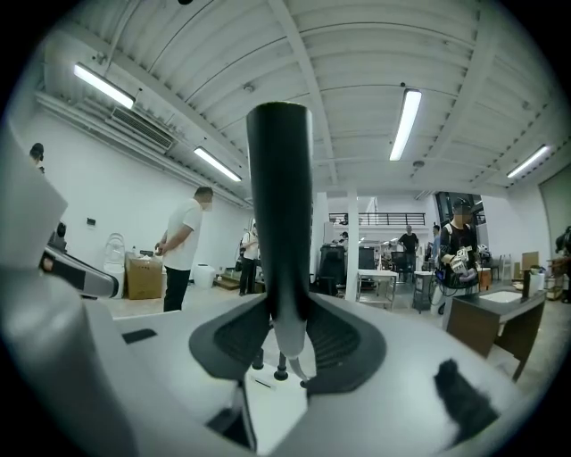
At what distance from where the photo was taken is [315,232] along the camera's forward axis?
3456 mm

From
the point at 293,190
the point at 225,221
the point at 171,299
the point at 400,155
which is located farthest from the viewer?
the point at 225,221

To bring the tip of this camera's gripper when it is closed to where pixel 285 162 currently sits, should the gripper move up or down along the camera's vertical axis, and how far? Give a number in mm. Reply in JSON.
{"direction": "up", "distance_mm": 82}

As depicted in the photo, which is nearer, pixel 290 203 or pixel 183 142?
pixel 290 203

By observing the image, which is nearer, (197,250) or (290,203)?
(290,203)

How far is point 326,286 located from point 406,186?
2934 mm

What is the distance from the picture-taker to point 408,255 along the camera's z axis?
10.979 feet

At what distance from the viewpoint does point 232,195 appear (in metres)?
3.95

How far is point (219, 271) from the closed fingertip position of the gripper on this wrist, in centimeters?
446.5

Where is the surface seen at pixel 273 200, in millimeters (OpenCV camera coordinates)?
(-7, -13, 62)

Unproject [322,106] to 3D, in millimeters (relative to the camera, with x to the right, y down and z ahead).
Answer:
(424, -1488, 1298)

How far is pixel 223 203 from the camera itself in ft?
13.39

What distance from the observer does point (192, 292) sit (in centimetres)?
244.5

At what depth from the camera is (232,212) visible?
4.44 meters

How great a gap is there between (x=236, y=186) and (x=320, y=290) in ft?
12.07

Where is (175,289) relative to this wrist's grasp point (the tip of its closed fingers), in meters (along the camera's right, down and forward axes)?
(-1.107, 0.559, 0.927)

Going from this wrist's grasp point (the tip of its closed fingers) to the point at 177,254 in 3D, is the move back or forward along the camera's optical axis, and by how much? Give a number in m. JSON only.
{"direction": "forward", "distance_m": 0.932}

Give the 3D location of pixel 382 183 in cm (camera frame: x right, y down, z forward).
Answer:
(222.4, -104.7, 271.8)

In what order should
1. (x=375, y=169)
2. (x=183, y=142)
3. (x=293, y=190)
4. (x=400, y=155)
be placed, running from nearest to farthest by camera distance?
1. (x=293, y=190)
2. (x=400, y=155)
3. (x=183, y=142)
4. (x=375, y=169)

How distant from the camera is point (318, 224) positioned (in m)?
3.75

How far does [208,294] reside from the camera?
2.57m

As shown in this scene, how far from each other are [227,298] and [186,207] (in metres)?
2.28

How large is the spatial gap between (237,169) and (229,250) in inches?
105.33

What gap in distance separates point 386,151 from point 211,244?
4.87 m

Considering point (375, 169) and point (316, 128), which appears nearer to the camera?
point (316, 128)

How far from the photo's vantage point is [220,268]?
3848mm

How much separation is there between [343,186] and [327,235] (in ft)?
6.96
